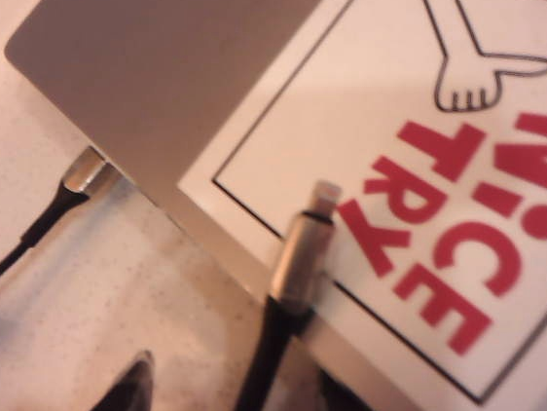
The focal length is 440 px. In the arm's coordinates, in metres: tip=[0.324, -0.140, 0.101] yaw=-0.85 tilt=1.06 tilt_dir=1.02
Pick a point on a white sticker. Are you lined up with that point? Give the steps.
White sticker: at (421, 156)
Going straight down, the gripper lands at: (275, 382)
Gap right in the image ≈ 0.045 m
Gap up in the image ≈ 0.042 m
Image right, in the arm's axes = (cos(yaw), sin(yaw)) = (cos(-0.85), sin(-0.85)) = (0.660, -0.751)
Image up, in the arm's axes = (-sin(yaw), cos(yaw)) = (0.751, 0.660)
Move = gap right · image right + gap up · image up = 0.045 · (0.660, -0.751) + 0.042 · (0.751, 0.660) = (0.061, -0.006) m
Target = tip + move = (0.324, -0.140) + (0.061, -0.006) = (0.385, -0.146) m
Length of the move = √(0.061² + (-0.006)²) = 0.061 m
Lined up (within 0.02 m)? 0.061 ≥ 0.02, so no
